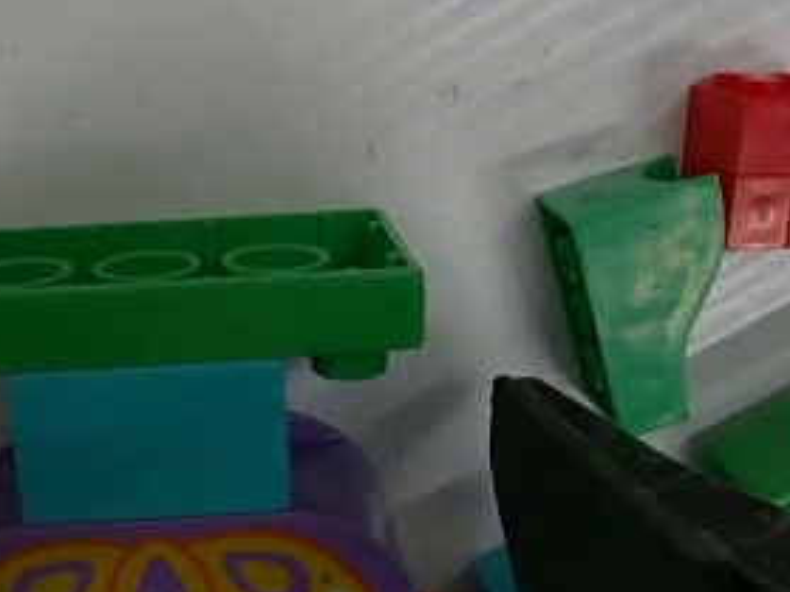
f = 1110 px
Input: After spinning the image half a turn, is the green plate at 137,293 on the right-hand side?
Output: yes
Input: To reach the teal brick at 145,440 from the image centre, should the gripper move away from or towards the image's right edge?
Output: away from
